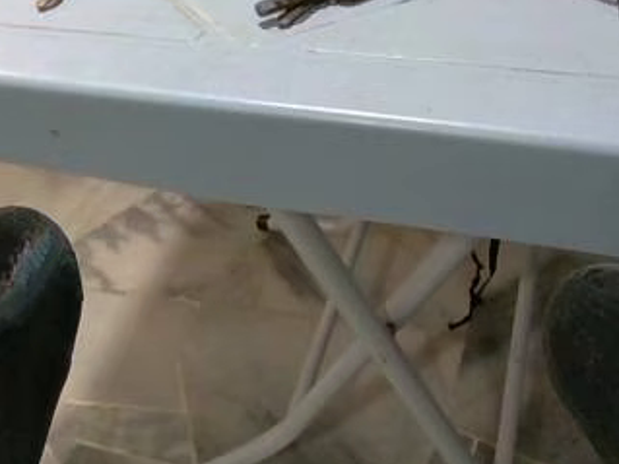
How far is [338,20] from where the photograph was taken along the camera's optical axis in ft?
0.911

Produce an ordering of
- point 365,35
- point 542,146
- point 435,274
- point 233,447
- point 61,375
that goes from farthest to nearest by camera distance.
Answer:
point 233,447, point 435,274, point 365,35, point 542,146, point 61,375

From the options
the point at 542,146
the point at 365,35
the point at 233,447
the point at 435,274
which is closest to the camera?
the point at 542,146

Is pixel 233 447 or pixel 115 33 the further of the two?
pixel 233 447

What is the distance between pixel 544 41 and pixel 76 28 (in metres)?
0.169

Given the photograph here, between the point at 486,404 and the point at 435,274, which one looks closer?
the point at 435,274

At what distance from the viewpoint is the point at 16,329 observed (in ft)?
0.255

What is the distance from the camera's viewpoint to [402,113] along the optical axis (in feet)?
0.780

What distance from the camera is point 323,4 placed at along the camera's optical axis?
0.286m

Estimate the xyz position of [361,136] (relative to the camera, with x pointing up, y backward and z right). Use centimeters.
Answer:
(2.9, -24.3, 1.6)

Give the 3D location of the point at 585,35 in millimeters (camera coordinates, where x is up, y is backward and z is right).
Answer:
(62, -254, 87)

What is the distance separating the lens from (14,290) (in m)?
0.080

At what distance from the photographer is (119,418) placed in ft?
3.325

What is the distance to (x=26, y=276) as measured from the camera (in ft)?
0.277

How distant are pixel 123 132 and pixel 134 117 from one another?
10 mm

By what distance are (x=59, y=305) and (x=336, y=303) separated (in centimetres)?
51.5

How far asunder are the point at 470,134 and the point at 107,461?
85.9cm

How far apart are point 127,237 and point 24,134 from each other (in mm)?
973

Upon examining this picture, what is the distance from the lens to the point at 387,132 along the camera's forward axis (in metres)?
0.239

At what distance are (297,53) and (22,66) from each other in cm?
10.1

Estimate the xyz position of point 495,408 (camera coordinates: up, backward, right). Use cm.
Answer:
(-21.4, -97.2, 22.6)

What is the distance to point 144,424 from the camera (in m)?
1.006
